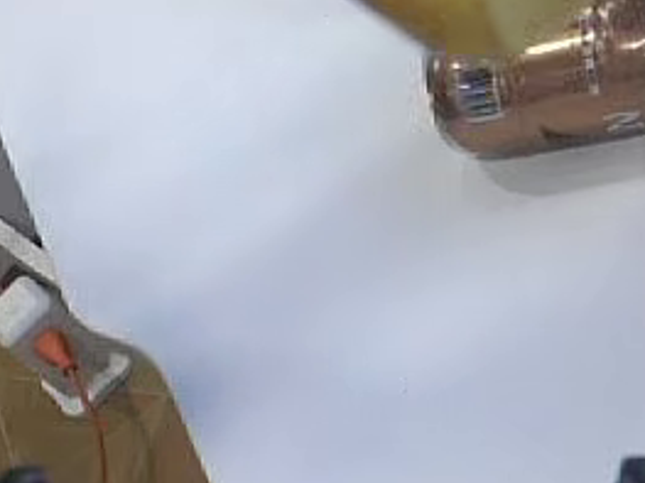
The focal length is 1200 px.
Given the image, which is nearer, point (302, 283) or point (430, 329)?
point (430, 329)

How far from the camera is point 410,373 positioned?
1.359ft

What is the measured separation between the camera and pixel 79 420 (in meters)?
1.50

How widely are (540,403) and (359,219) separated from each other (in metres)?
0.11

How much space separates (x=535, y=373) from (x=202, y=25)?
0.889 feet

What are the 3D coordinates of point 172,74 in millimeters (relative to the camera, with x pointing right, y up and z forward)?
(-71, 79, 570)

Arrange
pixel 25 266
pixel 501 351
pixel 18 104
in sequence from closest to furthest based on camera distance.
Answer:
1. pixel 501 351
2. pixel 18 104
3. pixel 25 266

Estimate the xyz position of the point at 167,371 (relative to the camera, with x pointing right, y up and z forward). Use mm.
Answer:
(-59, -50, 463)

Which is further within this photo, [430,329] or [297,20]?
[297,20]

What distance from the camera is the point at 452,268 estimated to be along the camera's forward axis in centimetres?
43.4

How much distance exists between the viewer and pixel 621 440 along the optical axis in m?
0.37

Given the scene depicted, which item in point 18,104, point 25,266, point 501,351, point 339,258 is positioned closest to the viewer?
point 501,351

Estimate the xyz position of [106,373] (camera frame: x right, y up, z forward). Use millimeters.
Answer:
(-264, -162, 1475)

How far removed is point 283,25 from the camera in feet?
1.82

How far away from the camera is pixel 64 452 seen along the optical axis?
4.863 feet

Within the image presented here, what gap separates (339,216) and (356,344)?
0.06 metres

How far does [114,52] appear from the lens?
23.60 inches

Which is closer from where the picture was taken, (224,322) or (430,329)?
(430,329)

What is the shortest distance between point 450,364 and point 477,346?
11 millimetres

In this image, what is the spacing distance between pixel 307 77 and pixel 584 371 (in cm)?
20.2

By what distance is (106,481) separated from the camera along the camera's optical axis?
1420 millimetres

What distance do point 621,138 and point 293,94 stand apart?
15.6 centimetres

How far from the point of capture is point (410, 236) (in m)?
0.45
